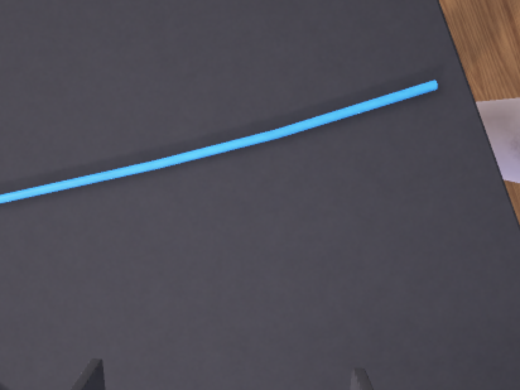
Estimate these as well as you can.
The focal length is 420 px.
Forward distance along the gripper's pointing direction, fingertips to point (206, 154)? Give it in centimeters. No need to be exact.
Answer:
Around 11 centimetres forward.
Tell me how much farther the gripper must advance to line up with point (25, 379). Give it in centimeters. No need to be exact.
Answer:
11 centimetres.
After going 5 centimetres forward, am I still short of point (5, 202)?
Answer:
Yes.
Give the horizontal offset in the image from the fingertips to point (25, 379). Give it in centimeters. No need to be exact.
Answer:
From here, 15 centimetres to the left.
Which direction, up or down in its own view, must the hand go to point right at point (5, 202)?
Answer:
Should be up.
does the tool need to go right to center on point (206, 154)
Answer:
No.
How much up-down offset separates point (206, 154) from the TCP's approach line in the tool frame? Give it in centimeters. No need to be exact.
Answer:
Point (206, 154) is 8 centimetres up.
